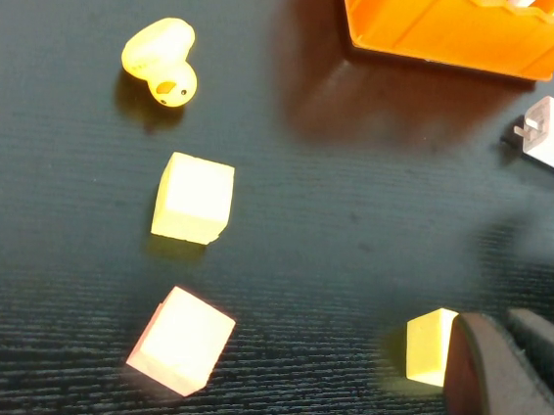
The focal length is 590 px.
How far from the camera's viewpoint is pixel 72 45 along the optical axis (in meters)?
0.38

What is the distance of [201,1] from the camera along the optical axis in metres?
0.43

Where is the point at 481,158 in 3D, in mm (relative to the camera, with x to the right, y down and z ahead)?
(163, -39, 478)

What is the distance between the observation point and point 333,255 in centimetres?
38.6

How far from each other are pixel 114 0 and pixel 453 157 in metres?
0.28

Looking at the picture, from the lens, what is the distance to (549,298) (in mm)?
443

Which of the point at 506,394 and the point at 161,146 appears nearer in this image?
the point at 506,394

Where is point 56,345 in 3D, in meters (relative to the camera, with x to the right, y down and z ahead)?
(-0.112, 0.070, 0.299)

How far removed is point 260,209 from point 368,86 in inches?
5.95

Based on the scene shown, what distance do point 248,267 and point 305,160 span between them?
0.10 meters

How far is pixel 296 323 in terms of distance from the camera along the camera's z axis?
356mm

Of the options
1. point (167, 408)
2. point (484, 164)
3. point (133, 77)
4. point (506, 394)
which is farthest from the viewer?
point (484, 164)

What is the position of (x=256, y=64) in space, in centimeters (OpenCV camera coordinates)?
(-1.5, -10.4, 42.9)

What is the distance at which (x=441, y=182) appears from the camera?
1.476 ft

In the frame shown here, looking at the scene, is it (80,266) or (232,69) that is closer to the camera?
(80,266)

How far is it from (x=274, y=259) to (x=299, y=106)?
0.12 metres

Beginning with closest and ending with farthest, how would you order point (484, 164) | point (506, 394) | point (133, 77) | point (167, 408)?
point (506, 394), point (167, 408), point (133, 77), point (484, 164)

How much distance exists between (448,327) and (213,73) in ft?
0.74

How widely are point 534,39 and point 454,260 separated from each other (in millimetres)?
199

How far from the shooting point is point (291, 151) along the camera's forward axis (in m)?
0.41

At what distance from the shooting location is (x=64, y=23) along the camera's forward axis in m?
0.38

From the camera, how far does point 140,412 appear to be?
0.30 meters

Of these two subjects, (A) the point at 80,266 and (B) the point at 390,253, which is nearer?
(A) the point at 80,266
